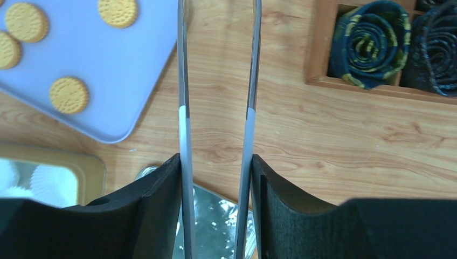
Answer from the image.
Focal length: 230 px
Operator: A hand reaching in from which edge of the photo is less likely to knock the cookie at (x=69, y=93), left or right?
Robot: Right.
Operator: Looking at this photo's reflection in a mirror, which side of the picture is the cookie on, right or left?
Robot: Right.
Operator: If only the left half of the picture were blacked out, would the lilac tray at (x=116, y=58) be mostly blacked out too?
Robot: Yes.
